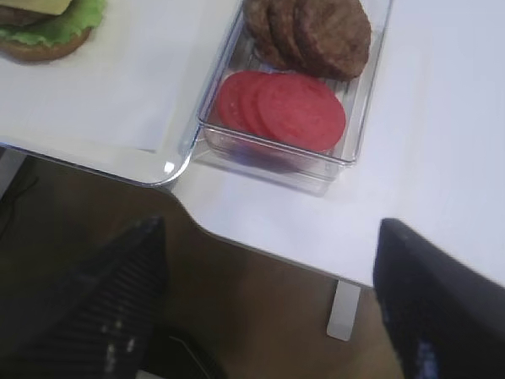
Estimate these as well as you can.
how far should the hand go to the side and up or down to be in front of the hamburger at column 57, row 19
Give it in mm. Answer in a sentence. It needs 191 mm to the left and 50 mm up.
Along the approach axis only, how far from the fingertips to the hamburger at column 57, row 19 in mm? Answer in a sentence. It's 291 mm.
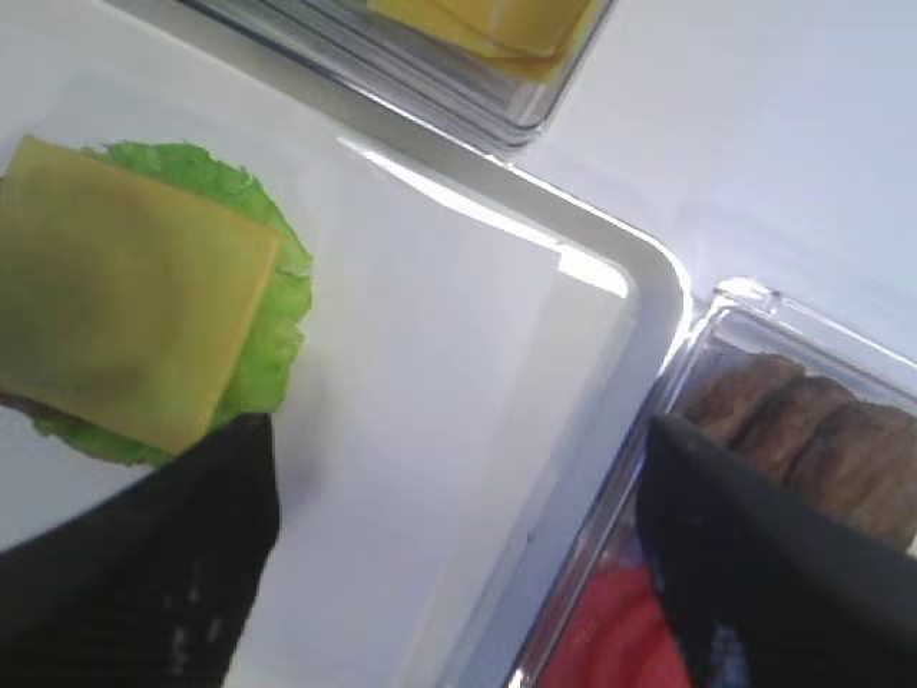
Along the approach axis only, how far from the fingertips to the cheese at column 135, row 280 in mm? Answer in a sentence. It's 119 mm.
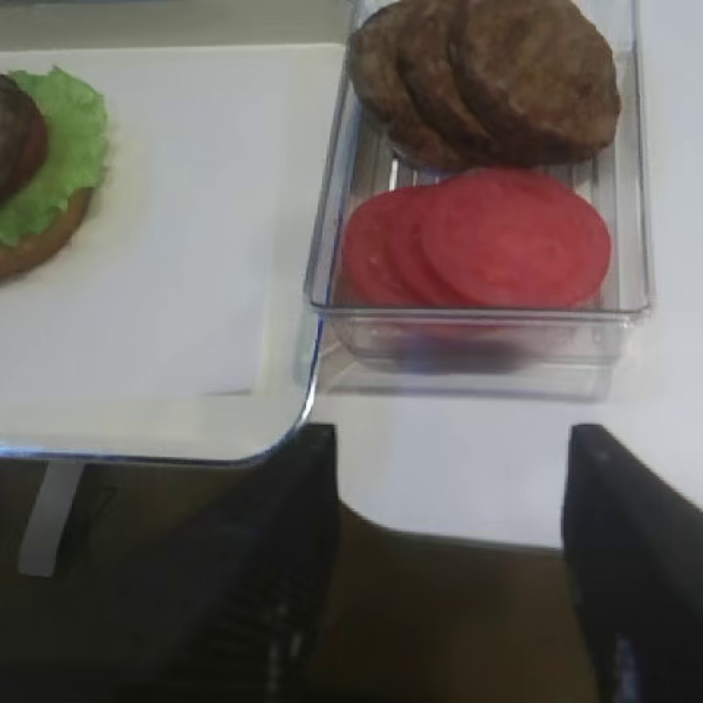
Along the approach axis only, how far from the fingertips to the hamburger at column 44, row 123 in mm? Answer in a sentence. It's 264 mm.
